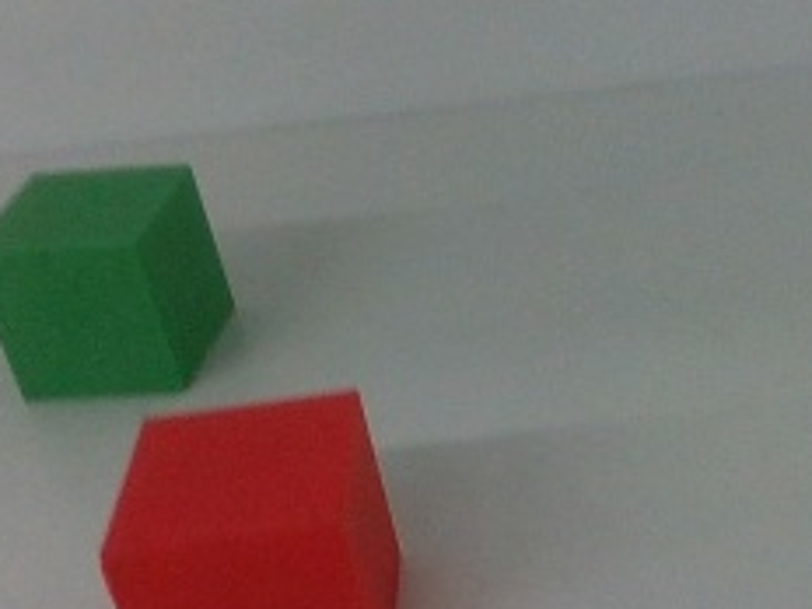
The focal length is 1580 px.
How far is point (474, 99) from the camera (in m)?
0.622
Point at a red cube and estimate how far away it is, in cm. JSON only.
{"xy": [253, 554], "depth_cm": 32.0}
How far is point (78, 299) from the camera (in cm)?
45.0
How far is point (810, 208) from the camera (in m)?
0.522
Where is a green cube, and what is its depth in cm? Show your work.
Pixel: (96, 281)
Opposite edges: (92, 169), (108, 396)
Size in the image = sqrt((108 - 92)^2 + (396 - 169)^2) = 228 px
Actual size: about 7.0 cm
Distance = focal length * actual size / size in the image = 1580 * 7.0 / 228 = 48.5 cm
